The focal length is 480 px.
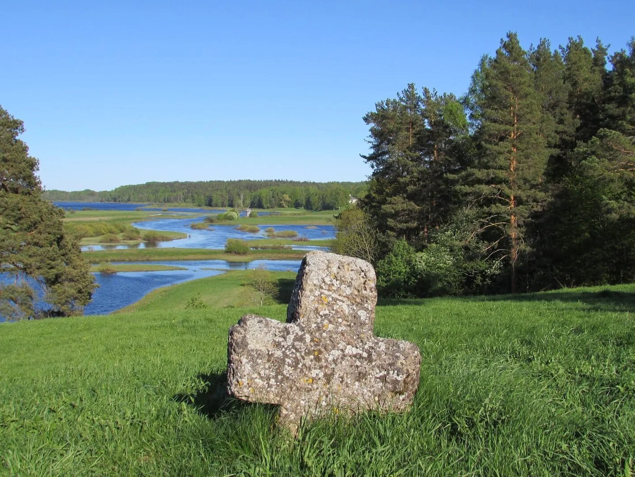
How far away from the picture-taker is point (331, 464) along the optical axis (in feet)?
10.1

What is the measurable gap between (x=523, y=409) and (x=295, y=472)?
1.97 metres

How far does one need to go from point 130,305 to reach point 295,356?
40.3m

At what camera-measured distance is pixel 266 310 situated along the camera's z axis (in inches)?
674

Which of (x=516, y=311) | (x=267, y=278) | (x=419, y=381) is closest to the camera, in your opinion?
(x=419, y=381)

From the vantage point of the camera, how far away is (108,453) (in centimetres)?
359

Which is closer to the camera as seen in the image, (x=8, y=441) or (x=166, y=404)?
(x=8, y=441)

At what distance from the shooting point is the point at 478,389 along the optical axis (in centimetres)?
428

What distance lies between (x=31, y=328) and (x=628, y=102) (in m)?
29.6

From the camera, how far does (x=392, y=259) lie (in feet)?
102

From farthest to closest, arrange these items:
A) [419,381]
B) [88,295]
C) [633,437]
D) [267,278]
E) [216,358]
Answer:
1. [267,278]
2. [88,295]
3. [216,358]
4. [419,381]
5. [633,437]

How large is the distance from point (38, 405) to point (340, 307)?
3213mm

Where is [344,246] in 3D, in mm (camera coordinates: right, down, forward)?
(2409, 692, 42591)

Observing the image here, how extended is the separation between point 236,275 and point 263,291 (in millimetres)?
11057

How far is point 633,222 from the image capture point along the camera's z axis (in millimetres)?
25988

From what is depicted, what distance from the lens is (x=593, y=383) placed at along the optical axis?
16.3ft

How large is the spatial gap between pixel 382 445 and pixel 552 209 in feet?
97.1

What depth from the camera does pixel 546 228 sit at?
30.6m

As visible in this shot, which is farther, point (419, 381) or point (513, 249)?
point (513, 249)

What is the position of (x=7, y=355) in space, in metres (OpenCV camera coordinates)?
(-8.39, 3.18, 13.26)

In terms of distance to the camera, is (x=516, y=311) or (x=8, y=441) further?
(x=516, y=311)

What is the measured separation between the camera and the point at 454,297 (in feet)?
70.5

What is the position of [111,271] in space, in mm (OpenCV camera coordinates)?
(-25470, 4060, 60174)
